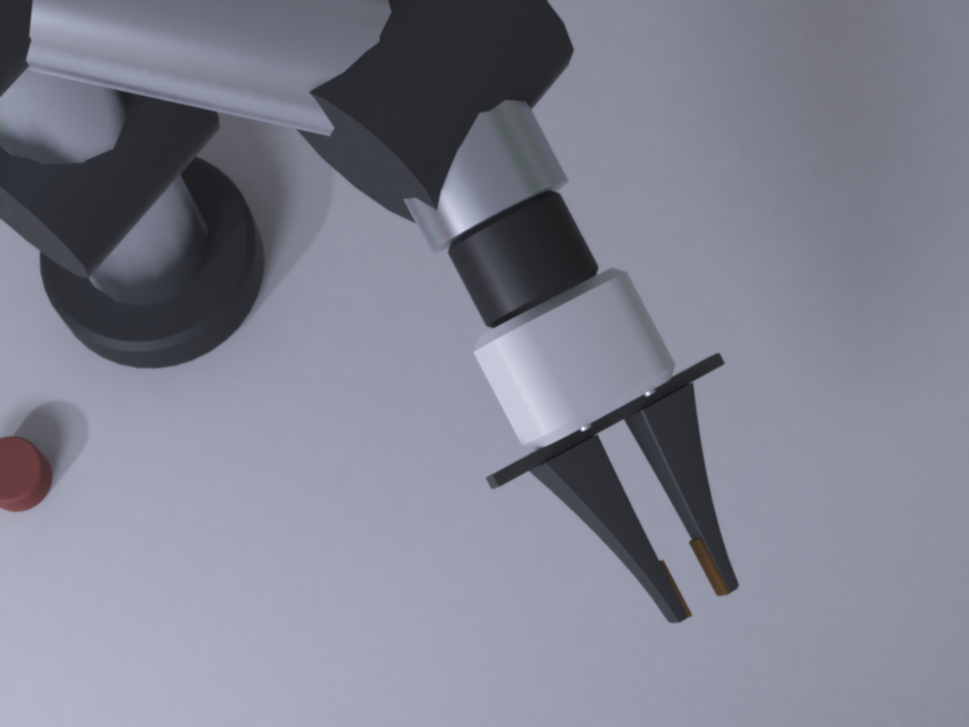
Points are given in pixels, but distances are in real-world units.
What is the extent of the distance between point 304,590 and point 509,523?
0.112 meters

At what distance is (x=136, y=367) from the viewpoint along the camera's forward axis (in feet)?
3.654

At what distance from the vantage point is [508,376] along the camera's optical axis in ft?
2.916

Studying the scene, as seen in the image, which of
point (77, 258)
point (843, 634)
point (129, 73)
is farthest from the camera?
point (843, 634)

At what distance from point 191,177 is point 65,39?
0.904 ft

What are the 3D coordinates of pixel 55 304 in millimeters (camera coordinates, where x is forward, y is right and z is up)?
(1100, -228, 31)

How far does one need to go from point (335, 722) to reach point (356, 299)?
22.9 centimetres

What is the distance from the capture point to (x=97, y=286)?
109.4cm

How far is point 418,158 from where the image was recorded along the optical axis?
0.869 meters

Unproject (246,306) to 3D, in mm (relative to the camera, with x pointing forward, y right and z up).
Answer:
(1112, -128, 31)

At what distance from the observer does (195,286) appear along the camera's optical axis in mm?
1095

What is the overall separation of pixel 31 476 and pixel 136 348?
0.086 meters

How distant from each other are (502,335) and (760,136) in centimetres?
31.0

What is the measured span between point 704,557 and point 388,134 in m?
0.232

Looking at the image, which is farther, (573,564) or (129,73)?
(573,564)

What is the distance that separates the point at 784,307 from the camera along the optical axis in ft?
3.615

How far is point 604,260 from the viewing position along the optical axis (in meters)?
1.119

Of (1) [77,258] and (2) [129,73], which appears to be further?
(1) [77,258]

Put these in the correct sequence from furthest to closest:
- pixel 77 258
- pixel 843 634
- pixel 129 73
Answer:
pixel 843 634 > pixel 77 258 > pixel 129 73

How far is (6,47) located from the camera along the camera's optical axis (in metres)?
0.833

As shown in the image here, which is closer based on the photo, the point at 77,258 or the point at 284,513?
the point at 77,258

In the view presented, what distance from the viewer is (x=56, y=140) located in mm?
919

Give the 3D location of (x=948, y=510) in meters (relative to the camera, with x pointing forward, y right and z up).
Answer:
(1.058, 0.237, -0.075)
